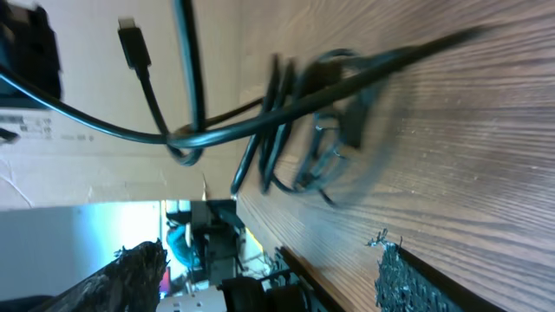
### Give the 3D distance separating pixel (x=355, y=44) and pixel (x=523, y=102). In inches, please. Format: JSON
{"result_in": 8.9}

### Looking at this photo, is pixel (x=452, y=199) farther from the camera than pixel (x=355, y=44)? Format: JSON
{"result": false}

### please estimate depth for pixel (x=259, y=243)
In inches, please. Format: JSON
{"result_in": 29.1}

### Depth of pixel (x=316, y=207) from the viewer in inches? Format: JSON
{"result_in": 18.9}

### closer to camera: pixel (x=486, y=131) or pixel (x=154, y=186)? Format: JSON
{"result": "pixel (x=486, y=131)"}

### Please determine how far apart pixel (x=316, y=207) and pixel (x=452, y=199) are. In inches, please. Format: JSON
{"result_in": 9.6}

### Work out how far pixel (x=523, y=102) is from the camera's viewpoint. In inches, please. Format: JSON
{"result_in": 8.2}

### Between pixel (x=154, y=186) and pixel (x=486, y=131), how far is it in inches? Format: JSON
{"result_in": 33.3}

